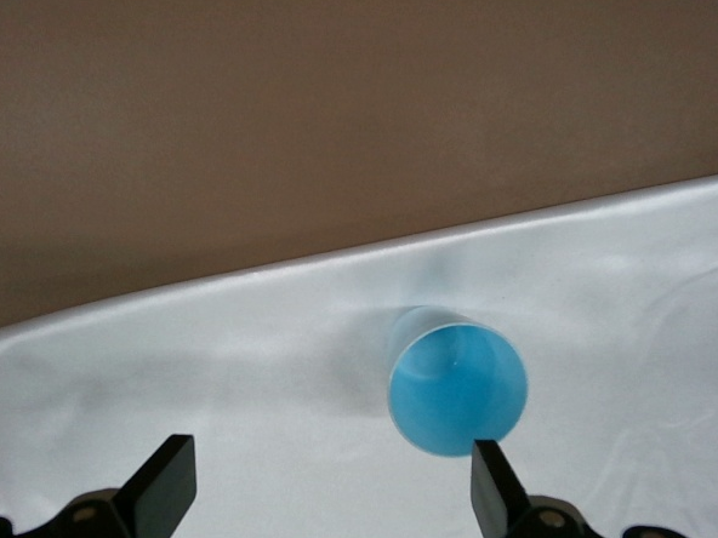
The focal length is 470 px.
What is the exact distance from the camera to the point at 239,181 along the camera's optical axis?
12.03 inches

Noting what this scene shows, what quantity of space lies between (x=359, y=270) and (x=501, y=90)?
0.492 ft

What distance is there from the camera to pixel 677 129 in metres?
0.319

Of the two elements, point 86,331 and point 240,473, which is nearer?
point 86,331

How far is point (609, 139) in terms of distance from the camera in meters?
0.317

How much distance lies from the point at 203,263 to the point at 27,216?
11.3 centimetres

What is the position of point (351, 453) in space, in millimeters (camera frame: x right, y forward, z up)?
(-6, 333, -133)

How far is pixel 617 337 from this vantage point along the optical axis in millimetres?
334

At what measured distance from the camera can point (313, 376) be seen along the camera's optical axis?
32.2cm

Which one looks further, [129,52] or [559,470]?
[559,470]

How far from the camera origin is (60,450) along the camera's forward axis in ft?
1.037

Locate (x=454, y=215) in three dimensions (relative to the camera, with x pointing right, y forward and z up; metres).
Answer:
(0.064, 0.319, 0.036)

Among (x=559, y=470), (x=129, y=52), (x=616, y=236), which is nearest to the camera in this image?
(x=129, y=52)

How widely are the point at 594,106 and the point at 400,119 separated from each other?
0.131 metres

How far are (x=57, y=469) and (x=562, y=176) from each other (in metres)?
0.399

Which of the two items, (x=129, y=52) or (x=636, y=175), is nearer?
(x=129, y=52)

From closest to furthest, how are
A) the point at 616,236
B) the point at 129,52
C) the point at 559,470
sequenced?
the point at 129,52 < the point at 616,236 < the point at 559,470

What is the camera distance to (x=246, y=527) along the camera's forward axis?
33.6 centimetres

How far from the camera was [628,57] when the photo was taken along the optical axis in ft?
1.016

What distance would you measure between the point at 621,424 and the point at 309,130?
1.021 feet

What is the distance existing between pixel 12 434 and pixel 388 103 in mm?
331

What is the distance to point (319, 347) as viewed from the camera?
1.045ft

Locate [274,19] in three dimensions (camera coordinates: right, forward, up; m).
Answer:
(-0.052, 0.292, 0.153)
